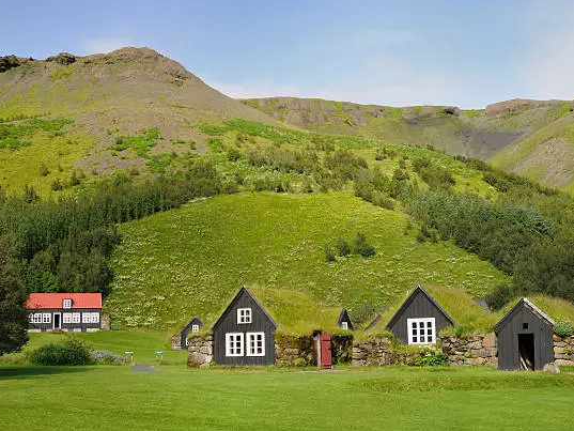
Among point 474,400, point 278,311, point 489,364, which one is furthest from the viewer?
point 278,311

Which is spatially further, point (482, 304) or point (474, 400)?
point (482, 304)

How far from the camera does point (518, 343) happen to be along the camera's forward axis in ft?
132

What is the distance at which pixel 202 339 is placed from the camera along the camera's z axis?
49.1 metres

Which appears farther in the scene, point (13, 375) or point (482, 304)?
point (482, 304)

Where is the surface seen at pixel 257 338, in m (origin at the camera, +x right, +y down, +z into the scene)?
(-2.09, 8.59, 48.10)

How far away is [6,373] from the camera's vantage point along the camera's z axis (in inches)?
1585

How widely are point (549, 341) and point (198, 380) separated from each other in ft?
63.6

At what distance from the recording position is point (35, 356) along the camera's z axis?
179 feet

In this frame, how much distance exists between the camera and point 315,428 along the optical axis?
19.5 meters

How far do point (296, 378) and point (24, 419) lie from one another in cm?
1761

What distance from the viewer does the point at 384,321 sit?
4777 cm

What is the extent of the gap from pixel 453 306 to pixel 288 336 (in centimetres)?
1153

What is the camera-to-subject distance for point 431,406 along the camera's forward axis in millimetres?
24163

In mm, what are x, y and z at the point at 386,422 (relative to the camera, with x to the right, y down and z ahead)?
(2956, 6171, 20550)

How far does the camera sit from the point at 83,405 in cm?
2309

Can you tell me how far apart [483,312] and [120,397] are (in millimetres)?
28403

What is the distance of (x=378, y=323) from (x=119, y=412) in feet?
94.9

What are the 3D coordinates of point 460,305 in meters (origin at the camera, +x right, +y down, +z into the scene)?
(11.96, 6.21, 47.79)

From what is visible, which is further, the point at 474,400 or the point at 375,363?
the point at 375,363

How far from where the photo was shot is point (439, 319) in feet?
152

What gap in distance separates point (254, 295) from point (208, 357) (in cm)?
548

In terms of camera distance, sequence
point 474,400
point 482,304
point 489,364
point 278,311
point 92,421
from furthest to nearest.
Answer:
1. point 482,304
2. point 278,311
3. point 489,364
4. point 474,400
5. point 92,421
